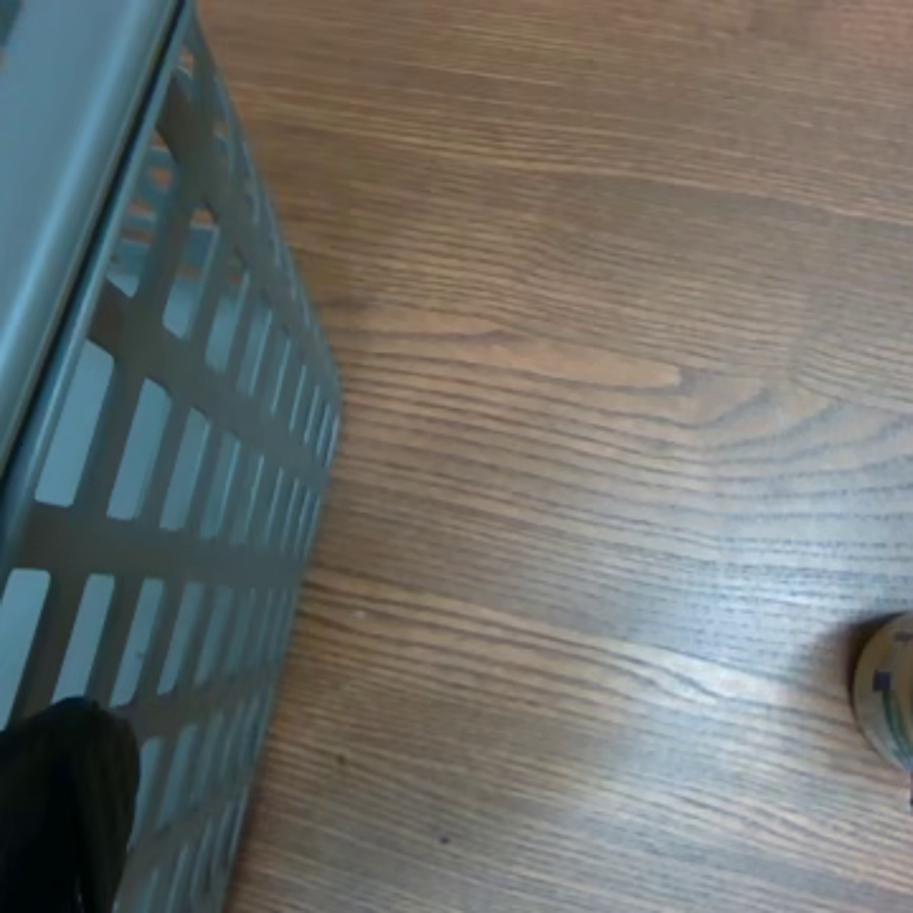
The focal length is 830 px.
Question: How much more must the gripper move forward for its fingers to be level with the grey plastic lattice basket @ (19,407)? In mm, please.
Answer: 7 mm.

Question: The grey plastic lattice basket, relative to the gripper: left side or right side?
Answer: Left.

